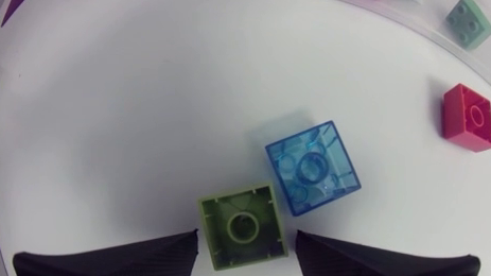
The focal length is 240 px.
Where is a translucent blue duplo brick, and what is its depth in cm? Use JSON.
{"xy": [312, 169], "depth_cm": 9.8}
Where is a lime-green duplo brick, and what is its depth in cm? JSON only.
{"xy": [242, 226], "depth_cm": 10.1}
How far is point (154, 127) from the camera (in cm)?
12.9
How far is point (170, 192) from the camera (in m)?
0.123
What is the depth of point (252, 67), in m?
0.127
